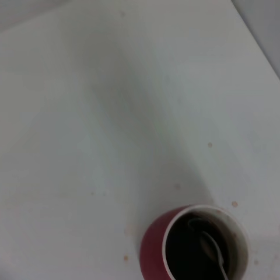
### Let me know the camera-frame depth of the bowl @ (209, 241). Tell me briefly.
Roughly 0.351 m from the viewpoint.

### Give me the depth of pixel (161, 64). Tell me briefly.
Looks like 0.457 m.

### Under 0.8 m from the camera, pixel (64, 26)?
Yes

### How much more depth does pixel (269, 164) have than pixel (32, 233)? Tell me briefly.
About 0.077 m further away.

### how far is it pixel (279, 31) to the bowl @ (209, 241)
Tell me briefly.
0.274 m or so.

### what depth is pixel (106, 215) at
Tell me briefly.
0.374 m or so.

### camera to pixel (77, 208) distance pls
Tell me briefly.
It's about 0.372 m away.

